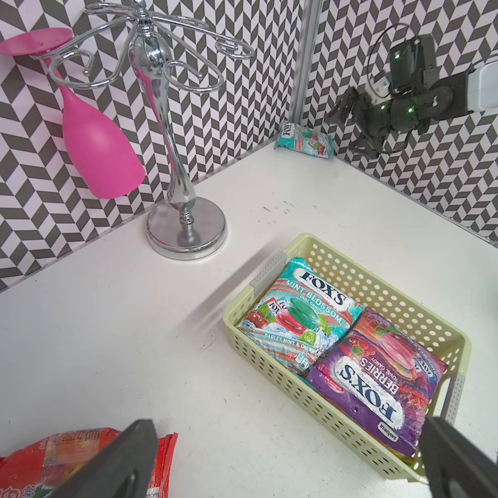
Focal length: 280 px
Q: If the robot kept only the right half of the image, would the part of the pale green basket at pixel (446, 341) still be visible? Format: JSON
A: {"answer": "yes"}
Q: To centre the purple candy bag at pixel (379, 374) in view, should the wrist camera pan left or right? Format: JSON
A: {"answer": "right"}
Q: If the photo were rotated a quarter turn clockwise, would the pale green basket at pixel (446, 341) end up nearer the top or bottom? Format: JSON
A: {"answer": "bottom"}
